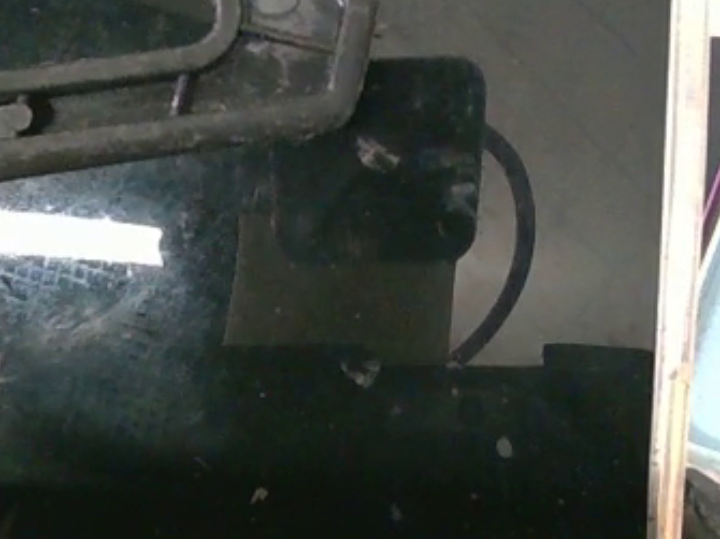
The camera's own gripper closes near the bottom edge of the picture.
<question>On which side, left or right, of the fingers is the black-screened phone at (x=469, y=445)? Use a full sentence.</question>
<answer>From the hand's current position, the black-screened phone at (x=469, y=445) is to the right.</answer>
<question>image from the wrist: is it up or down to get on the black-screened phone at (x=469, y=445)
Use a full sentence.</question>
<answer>From the wrist cam's viewpoint, getting the tool on the black-screened phone at (x=469, y=445) means going up.</answer>
